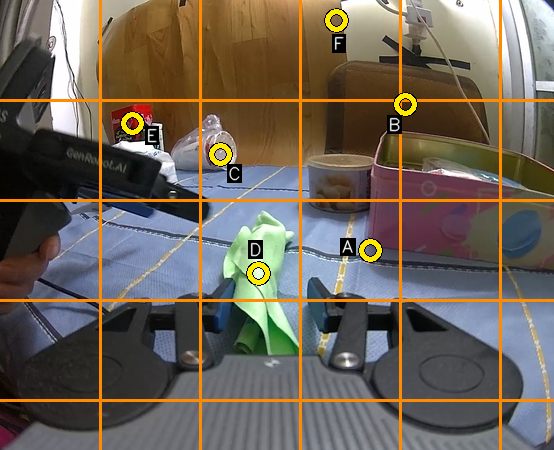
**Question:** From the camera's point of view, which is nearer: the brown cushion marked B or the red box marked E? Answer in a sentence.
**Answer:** Looking at the brown cushion marked B and the red box marked E, the camera sits closer to the brown cushion.

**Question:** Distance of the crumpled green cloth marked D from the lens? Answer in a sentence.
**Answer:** From the lens, the crumpled green cloth marked D is about 0.133 metres away.

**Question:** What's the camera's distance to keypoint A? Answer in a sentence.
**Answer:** In this image, the depth of keypoint A is roughly 0.207 metres.

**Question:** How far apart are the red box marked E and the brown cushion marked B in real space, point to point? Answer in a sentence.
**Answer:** The segment joining the red box marked E and the brown cushion marked B has a length of 0.633 metres.

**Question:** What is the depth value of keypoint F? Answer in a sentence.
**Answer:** In this image, the depth of keypoint F is roughly 0.430 metres.

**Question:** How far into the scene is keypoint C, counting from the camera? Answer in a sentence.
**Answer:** The depth of keypoint C is 0.542 metres.

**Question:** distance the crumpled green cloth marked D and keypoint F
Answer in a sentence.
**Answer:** The 3D distance between the crumpled green cloth marked D and keypoint F comes to 0.582 metres.

